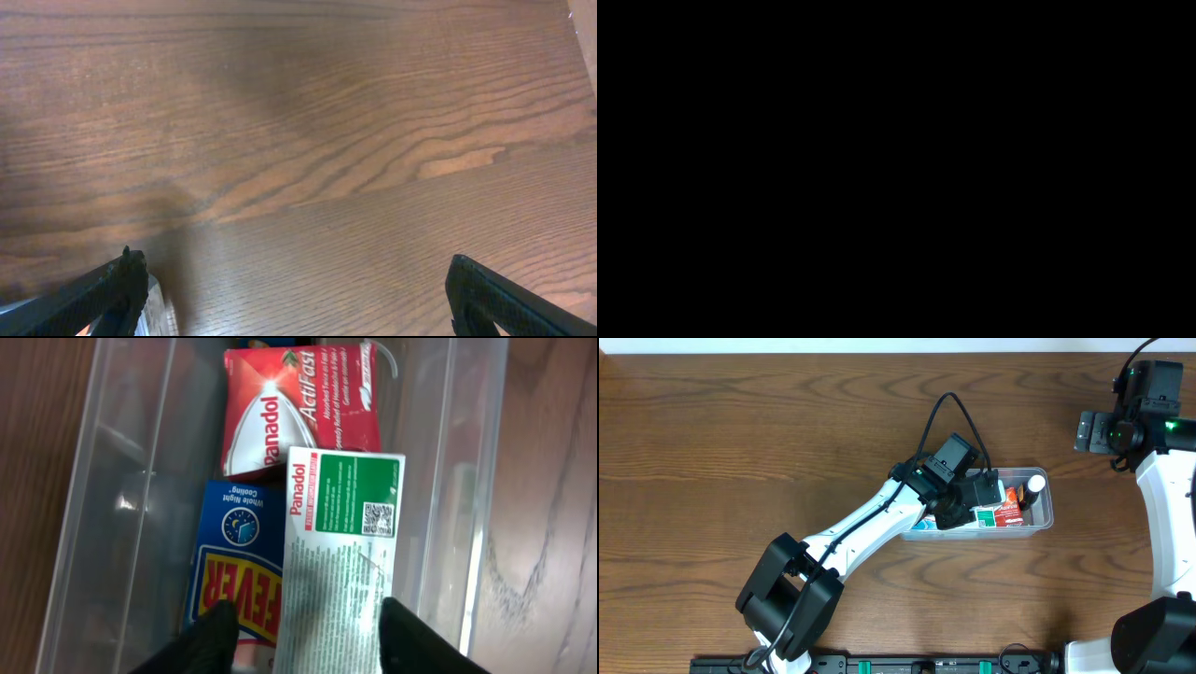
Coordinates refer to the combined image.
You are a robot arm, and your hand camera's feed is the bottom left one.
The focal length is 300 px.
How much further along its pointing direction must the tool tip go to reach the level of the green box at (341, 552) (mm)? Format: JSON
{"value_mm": 32}
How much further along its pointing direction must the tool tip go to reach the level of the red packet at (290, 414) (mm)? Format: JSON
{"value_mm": 86}
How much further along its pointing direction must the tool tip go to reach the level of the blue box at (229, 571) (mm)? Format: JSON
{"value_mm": 59}
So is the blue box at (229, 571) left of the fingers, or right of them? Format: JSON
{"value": "left"}
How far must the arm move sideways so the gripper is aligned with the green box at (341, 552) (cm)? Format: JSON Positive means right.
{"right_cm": 1.7}
